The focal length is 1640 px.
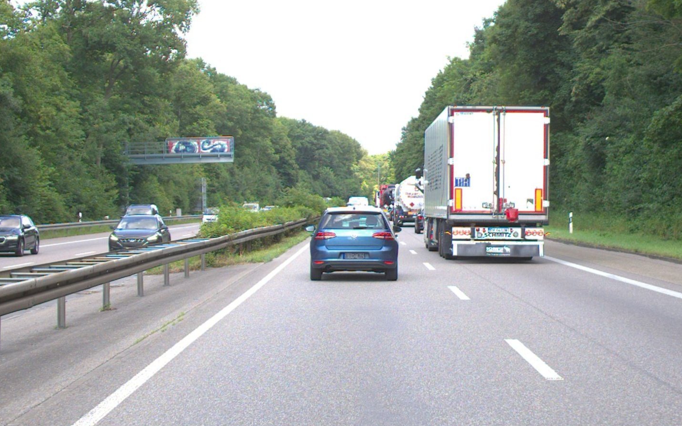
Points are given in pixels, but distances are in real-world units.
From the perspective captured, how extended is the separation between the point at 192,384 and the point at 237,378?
2.10ft

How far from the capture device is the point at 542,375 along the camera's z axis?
14.3 meters

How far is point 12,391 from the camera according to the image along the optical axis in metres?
13.6

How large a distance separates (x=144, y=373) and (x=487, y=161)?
1065 inches

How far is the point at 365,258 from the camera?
1206 inches

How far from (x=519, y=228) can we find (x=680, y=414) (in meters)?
29.2

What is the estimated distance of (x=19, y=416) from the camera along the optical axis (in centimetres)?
1176

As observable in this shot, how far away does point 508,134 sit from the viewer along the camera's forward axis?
40.8m

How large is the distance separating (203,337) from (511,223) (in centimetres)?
2361

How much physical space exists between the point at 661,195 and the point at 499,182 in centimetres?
2631

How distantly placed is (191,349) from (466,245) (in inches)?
1057

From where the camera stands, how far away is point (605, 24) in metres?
79.1

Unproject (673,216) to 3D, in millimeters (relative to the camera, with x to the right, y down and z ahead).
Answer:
(11942, 128, 58614)

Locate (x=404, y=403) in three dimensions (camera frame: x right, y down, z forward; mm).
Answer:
(477, 1431, 12350)

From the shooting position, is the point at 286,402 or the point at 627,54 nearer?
the point at 286,402

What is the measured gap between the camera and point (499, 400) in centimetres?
1255

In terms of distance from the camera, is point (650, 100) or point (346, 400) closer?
point (346, 400)

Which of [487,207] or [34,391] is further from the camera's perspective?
[487,207]

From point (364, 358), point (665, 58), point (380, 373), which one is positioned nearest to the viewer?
point (380, 373)

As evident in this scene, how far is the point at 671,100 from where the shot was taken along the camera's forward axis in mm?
63686

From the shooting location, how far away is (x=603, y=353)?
16373 millimetres

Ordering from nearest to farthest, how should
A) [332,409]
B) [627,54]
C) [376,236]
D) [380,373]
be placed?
1. [332,409]
2. [380,373]
3. [376,236]
4. [627,54]

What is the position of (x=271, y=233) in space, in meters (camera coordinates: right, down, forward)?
(-2.15, 0.62, 50.65)
